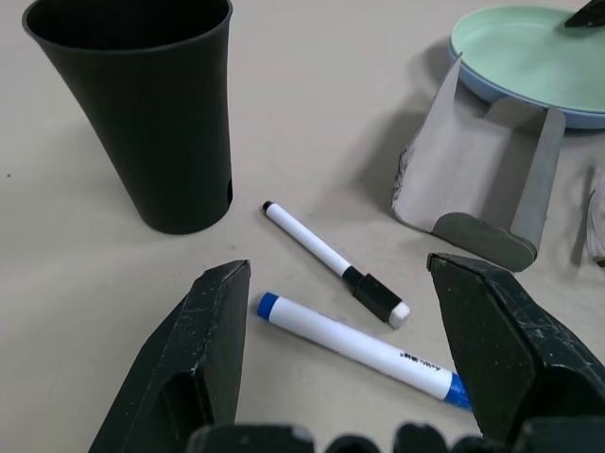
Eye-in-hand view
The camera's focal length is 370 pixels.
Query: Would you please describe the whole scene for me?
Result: The photo looks down on a pale tabletop, with two gripper fingers at the bottom edge on either side of two markers. A cup stands at the upper left, and a grey scoop-like object lies to the right. Stacked plates are partly visible in the upper right corner.
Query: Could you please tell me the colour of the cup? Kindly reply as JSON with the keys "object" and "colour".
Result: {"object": "cup", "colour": "black"}
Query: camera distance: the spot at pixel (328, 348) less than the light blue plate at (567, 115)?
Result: Yes.
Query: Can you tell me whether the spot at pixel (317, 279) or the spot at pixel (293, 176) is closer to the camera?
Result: spot at pixel (317, 279)
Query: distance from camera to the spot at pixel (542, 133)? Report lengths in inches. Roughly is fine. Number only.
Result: 9
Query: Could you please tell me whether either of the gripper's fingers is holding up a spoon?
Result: No, there is no spoon being held by the gripper.
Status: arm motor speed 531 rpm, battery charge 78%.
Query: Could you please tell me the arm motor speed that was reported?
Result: The reported arm motor speed is 531 rpm.
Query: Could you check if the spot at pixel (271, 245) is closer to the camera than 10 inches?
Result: Yes.
